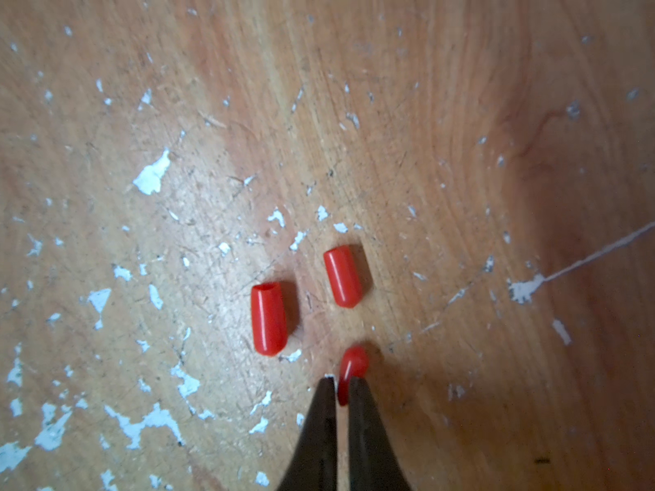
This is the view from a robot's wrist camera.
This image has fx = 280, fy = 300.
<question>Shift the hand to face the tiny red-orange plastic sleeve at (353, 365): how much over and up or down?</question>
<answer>Roughly 0.001m right and 0.006m up.</answer>
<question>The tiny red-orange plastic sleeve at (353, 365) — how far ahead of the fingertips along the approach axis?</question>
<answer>Approximately 0.007m.</answer>
